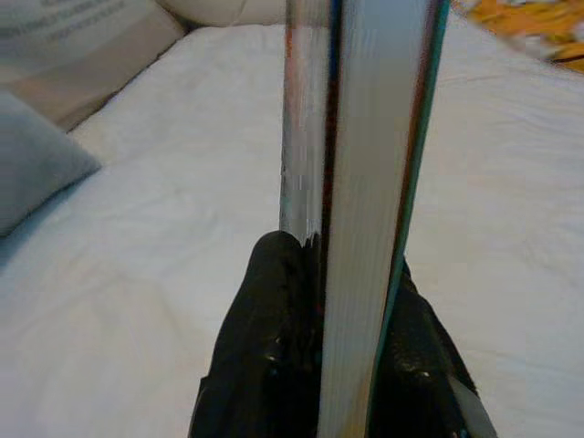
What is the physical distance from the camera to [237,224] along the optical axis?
14.41 inches

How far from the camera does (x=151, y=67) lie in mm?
806

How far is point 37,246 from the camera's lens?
368 mm

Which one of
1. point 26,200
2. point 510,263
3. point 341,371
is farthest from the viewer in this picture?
point 26,200

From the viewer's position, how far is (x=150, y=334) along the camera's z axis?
0.278 metres

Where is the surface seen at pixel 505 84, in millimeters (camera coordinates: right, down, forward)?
(321, -190, 546)

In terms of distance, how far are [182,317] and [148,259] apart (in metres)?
0.079

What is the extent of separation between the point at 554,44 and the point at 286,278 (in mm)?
742

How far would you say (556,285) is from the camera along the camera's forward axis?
0.903 ft

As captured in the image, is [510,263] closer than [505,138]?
Yes

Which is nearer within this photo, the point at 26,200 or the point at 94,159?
the point at 26,200

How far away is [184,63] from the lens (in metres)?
0.807

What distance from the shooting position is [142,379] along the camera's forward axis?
0.252m

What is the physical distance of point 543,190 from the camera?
1.176ft

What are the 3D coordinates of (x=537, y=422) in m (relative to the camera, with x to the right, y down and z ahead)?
(0.142, 0.121, 0.211)

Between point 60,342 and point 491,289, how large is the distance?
0.331m

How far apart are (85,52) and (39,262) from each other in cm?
43.4

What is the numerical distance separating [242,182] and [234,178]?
0.015 m

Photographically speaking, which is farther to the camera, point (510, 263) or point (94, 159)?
point (94, 159)

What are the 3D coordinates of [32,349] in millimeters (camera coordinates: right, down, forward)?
(-196, 104, 278)

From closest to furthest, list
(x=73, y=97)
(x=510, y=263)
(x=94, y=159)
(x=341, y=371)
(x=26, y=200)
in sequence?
(x=341, y=371) → (x=510, y=263) → (x=26, y=200) → (x=94, y=159) → (x=73, y=97)

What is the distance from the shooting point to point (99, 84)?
25.76 inches

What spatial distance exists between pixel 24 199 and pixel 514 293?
17.76 inches
